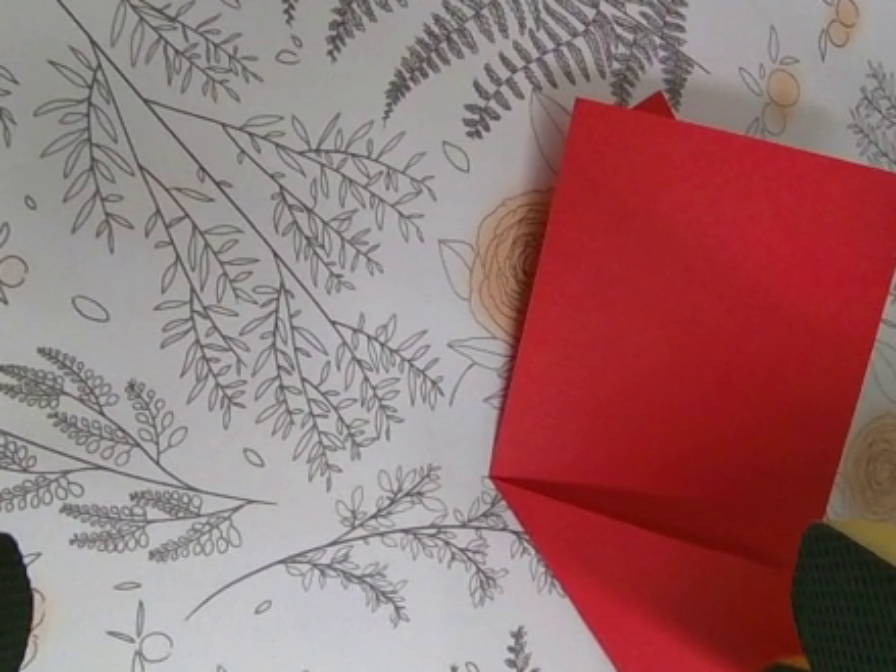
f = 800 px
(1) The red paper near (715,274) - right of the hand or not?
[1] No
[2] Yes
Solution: [2] Yes
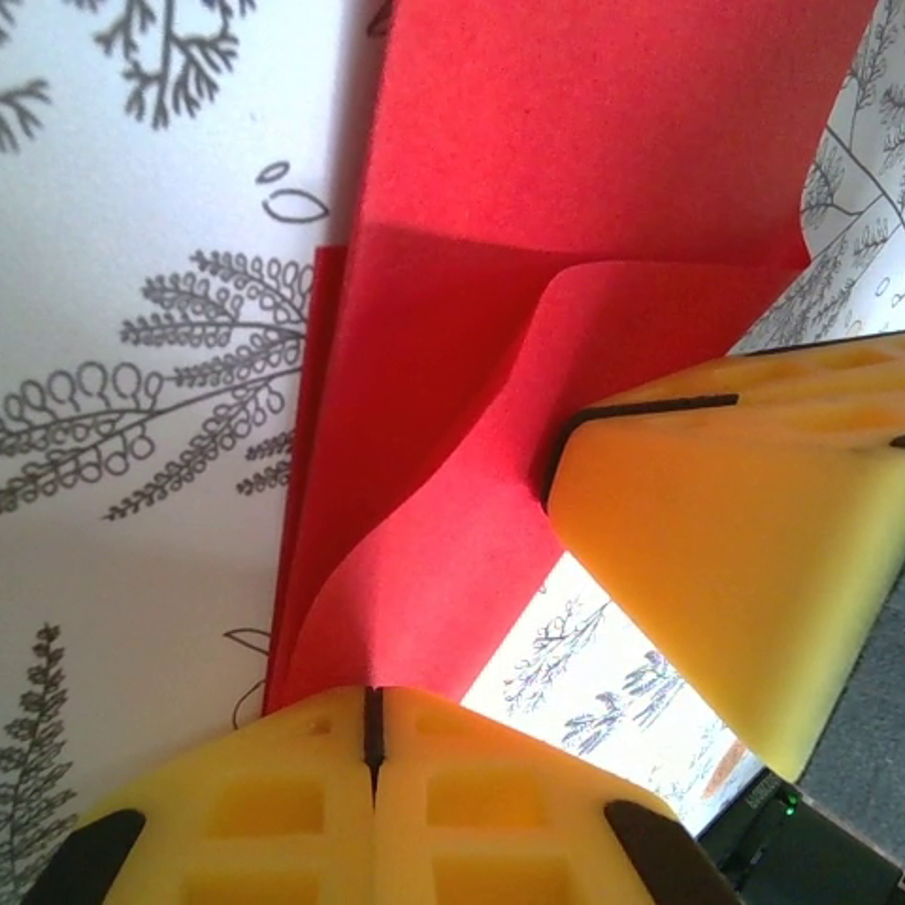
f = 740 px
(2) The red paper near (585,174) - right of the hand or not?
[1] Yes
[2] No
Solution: [1] Yes
